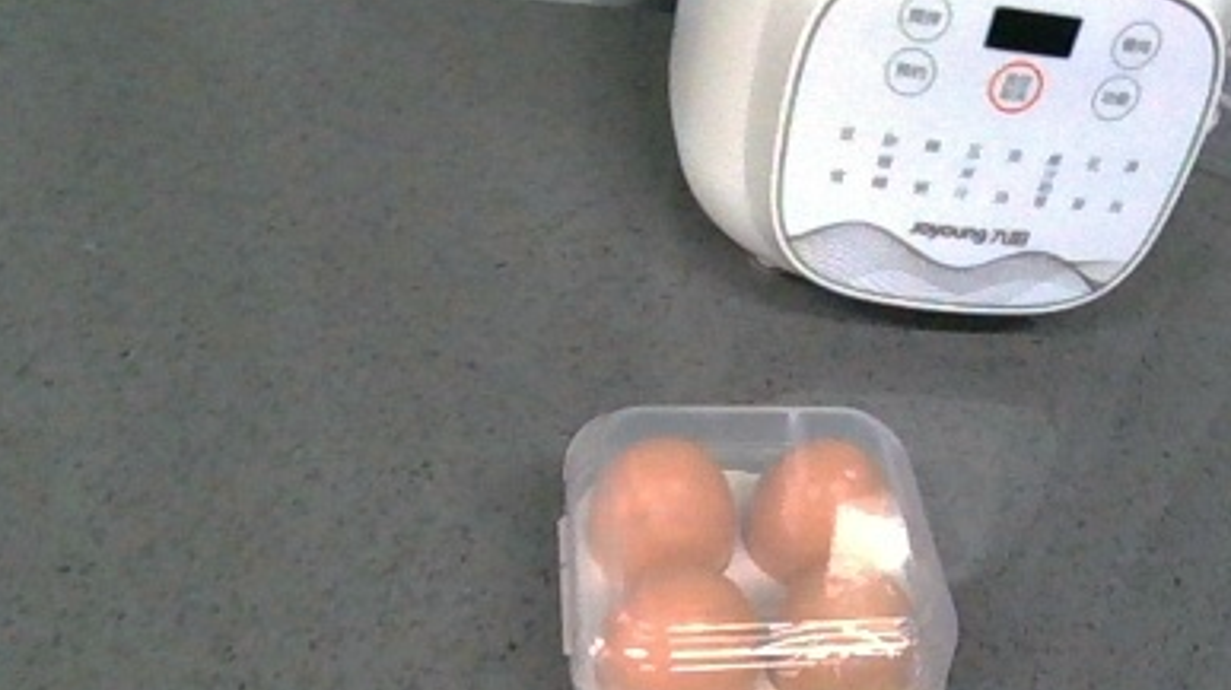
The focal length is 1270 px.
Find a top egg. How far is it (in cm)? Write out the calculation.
Location: (663, 513)
Edges: (589, 514), (732, 499)
Size in pixels = sqrt((732 - 589)**2 + (514 - 499)**2) = 144 px
True size ~ 3.9 cm
Distance = focal length * true size / size in pixels = 1270 * 3.9 / 144 = 34.4 cm
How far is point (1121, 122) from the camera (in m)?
0.44
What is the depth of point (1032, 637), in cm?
41.2
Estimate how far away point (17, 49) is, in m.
0.55
